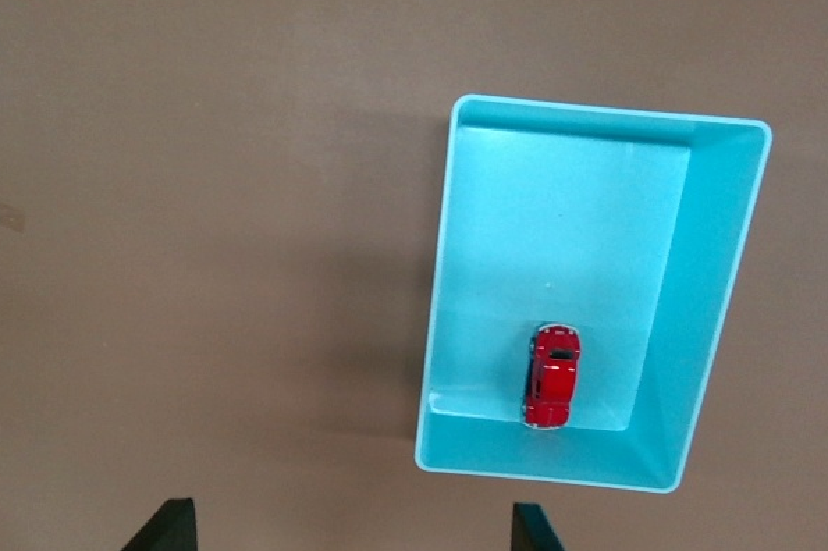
Say whether I should move up or down, in my camera's view, to point at the blue box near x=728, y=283.

up

